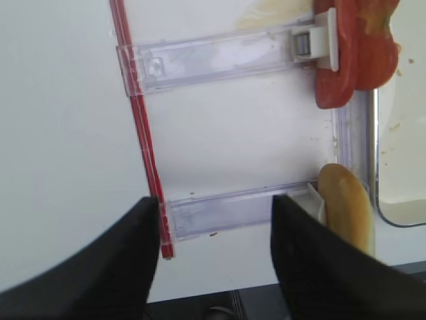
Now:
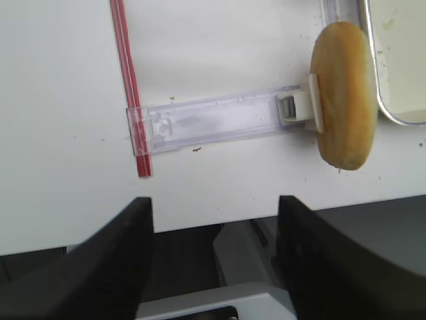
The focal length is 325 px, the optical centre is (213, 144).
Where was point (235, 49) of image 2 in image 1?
[250, 151]
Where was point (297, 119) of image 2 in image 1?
hidden
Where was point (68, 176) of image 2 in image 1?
hidden
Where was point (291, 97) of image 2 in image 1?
hidden
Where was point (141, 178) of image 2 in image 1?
[165, 258]
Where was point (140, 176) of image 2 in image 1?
[164, 257]
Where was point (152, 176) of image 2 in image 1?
[175, 256]
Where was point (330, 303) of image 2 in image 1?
on the gripper
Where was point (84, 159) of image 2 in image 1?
hidden
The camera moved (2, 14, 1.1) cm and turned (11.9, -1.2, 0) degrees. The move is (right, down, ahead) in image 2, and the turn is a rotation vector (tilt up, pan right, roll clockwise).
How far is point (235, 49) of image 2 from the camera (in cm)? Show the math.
Match in image 1: (250, 151)
Lens distortion: small
Corrected for the turn = (250, 151) rotated by (-11.9, 1.2, 0) degrees = (258, 220)
Disparity in y = 220 - 49 = 171 px
Pixels from centre = 220 - 144 = 76 px
Depth = (focal length * move down - pixels from centre * move ahead) / disparity = (325 * 14 - 76 * 1.1) / 171 = (4550 - 83.6) / 171 = 4466.4 / 171 = 26.1 cm
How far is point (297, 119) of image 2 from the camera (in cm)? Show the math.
Match in image 1: hidden, so can't triangulate
Estimated depth ≈ 22.5 cm
